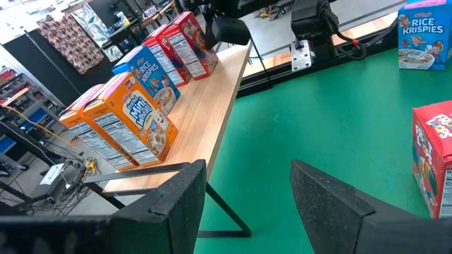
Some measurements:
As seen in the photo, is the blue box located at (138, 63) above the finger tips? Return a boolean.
True.
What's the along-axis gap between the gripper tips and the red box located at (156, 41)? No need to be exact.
16 in more.
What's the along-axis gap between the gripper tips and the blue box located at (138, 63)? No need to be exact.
13 in more.
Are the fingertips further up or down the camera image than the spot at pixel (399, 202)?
The fingertips are further up in the camera image.
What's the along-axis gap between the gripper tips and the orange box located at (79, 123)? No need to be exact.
8 in more.
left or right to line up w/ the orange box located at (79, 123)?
From what I can see, left.
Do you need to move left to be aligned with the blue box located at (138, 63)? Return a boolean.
true
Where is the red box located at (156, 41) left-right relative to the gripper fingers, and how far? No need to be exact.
Around 6 in to the left.
